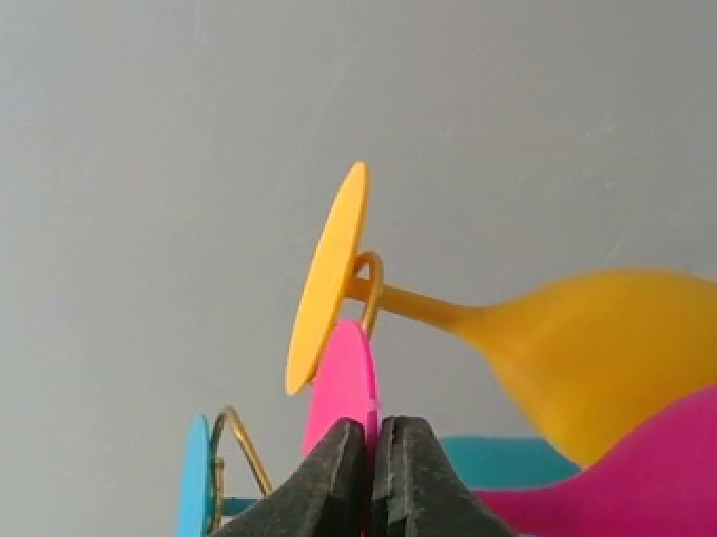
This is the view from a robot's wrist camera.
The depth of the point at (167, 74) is 16.6 in.
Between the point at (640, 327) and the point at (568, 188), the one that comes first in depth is the point at (640, 327).
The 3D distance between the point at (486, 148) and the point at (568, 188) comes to 2.3 in.
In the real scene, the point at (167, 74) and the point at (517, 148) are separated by 7.4 in, point to point.
